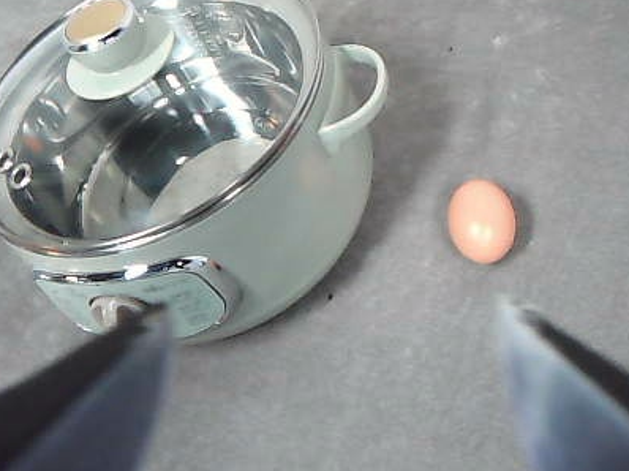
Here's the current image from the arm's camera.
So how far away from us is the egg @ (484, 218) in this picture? Depth: 17.3 inches.
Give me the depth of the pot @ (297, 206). About 16.4 inches from the camera.
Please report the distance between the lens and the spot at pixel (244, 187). 15.2 inches.
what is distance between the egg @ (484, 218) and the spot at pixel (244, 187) Straight line: 6.1 inches.
